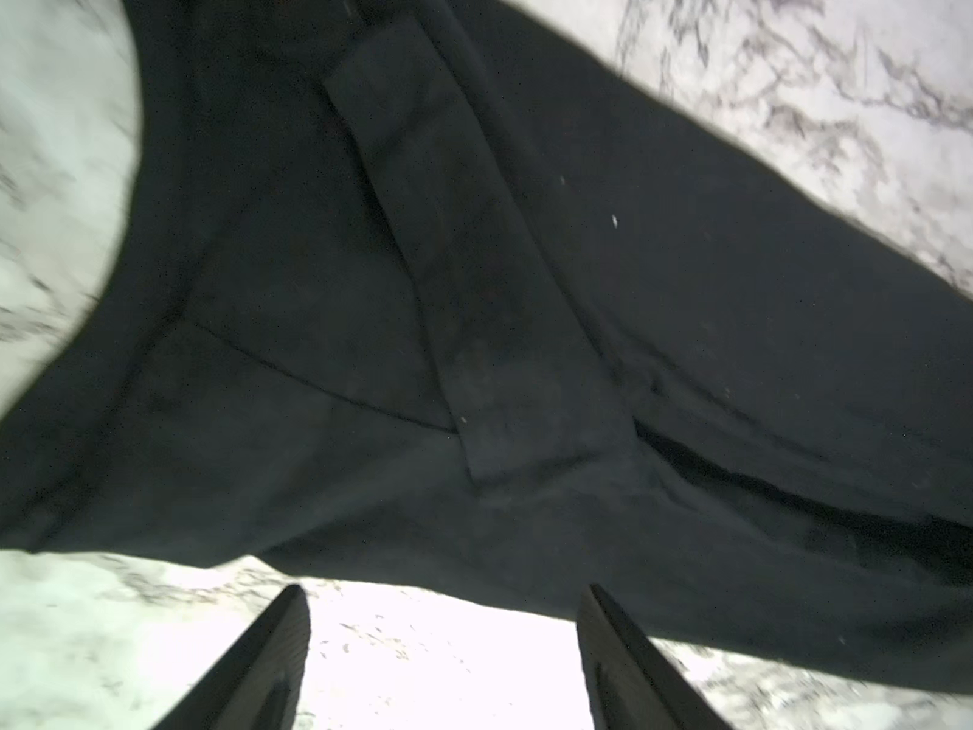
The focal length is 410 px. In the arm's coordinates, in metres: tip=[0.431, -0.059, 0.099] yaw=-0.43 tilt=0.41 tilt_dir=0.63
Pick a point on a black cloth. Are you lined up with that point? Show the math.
Black cloth: pixel (480, 345)
Where the gripper would land: (398, 476)
Offset right in the image ≈ 0.031 m
Offset up in the image ≈ 0.053 m
Image right, in the arm's axes = (cos(yaw), sin(yaw)) = (cos(-0.43), sin(-0.43)) = (0.909, -0.417)
Image up, in the arm's axes = (-sin(yaw), cos(yaw)) = (0.417, 0.909)
Move = offset right * image right + offset up * image up = 0.031 * (0.909, -0.417) + 0.053 * (0.417, 0.909) = (0.050, 0.035) m
New position = tip + move = (0.431, -0.059) + (0.050, 0.035) = (0.481, -0.024) m
Distance to move = sqrt(0.050^2 + 0.035^2) = 0.061 m
Lined up (within 0.02 m)? 0.061 >= 0.02, so no
